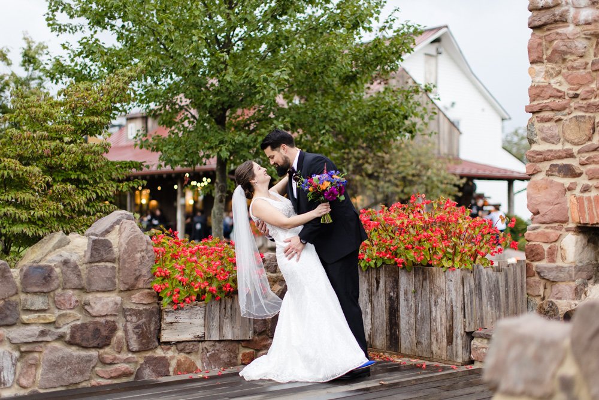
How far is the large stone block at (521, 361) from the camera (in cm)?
184.5
